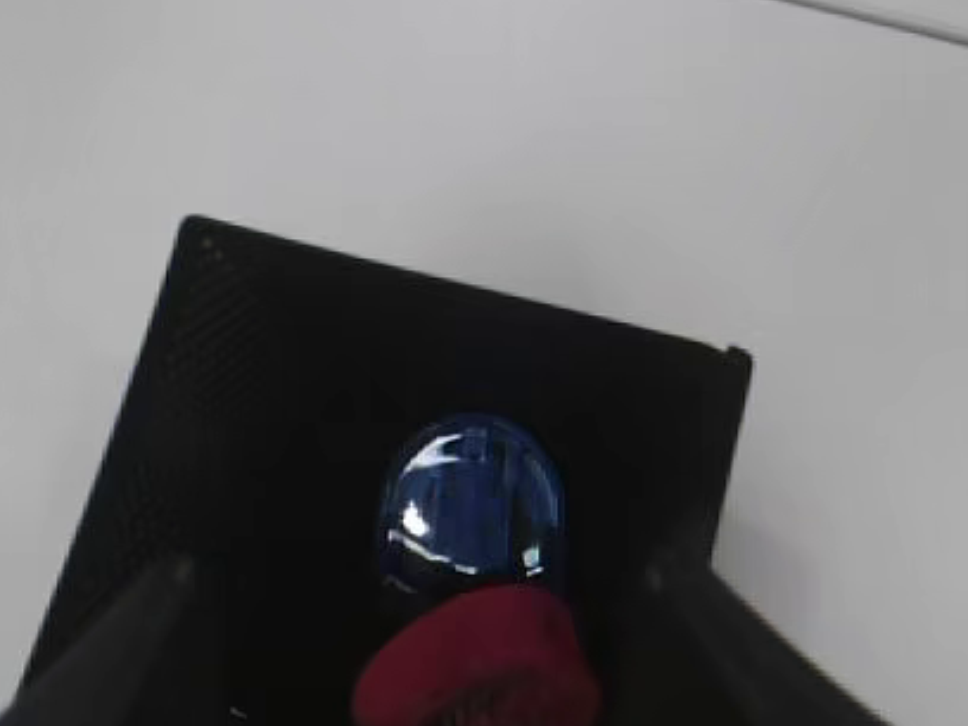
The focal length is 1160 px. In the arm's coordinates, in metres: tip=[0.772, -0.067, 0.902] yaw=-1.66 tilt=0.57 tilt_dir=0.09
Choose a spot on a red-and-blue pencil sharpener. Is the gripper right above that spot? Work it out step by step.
Red-and-blue pencil sharpener: at (470, 639)
Going straight down, the gripper lands at: (414, 581)
Error right in the picture ≈ 0.006 m
Error up in the picture ≈ -0.004 m
Picture right, in the arm's axes = (cos(yaw), sin(yaw)) = (cos(-1.66), sin(-1.66)) = (-0.089, -0.996)
Picture up, in the arm's axes = (-sin(yaw), cos(yaw)) = (0.996, -0.089)
Move = error right × picture right + error up × picture up = 0.006 × (-0.089, -0.996) + (-0.004) × (0.996, -0.089) = (-0.005, -0.006) m
New position = tip + move = (0.772, -0.067) + (-0.005, -0.006) = (0.767, -0.073) m
Length of the move = √((-0.005)² + (-0.006)²) = 0.008 m
Lined up (within 0.02 m)? 0.008 < 0.02, so yes
